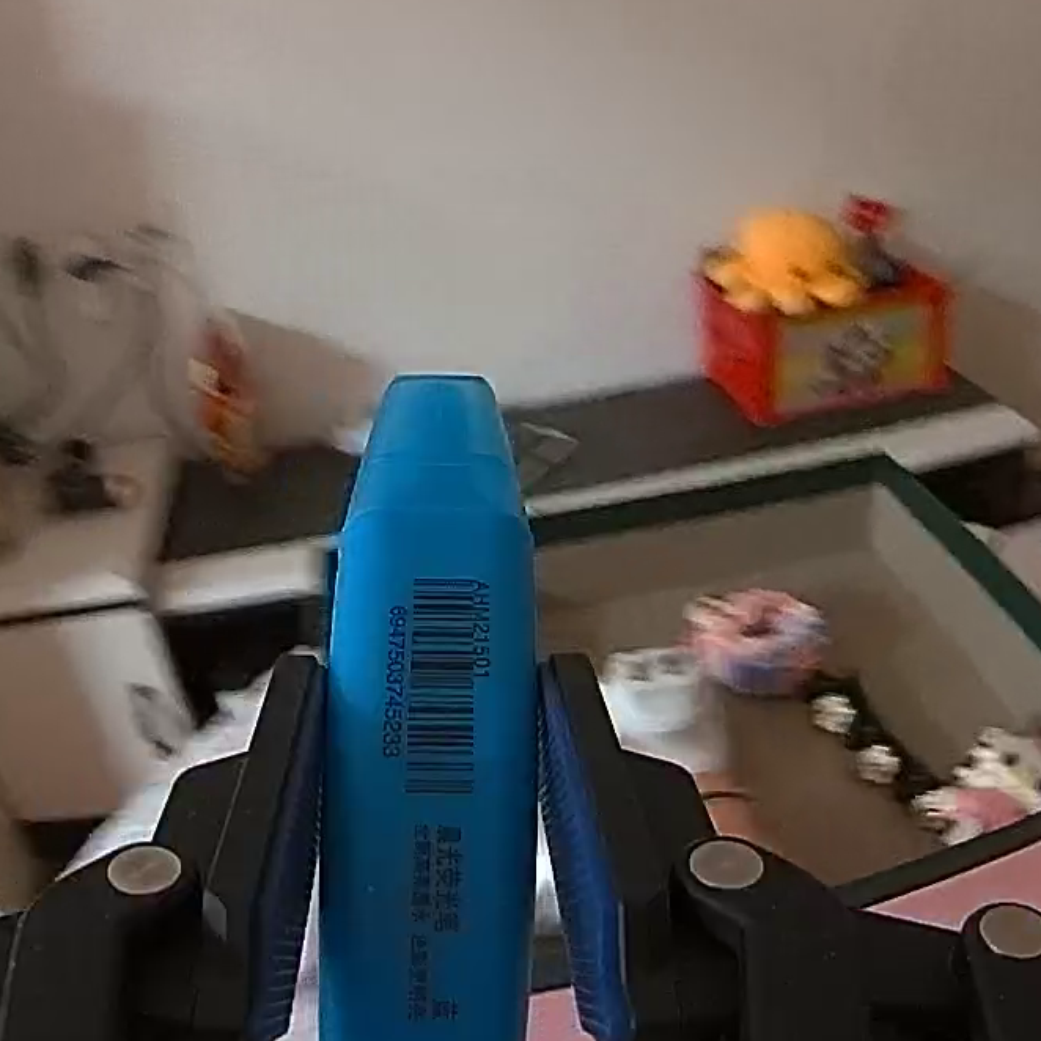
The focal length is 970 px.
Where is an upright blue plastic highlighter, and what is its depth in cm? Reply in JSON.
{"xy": [430, 752], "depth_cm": 10.4}
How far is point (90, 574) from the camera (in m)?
1.079
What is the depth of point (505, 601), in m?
0.114
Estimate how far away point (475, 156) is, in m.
1.276
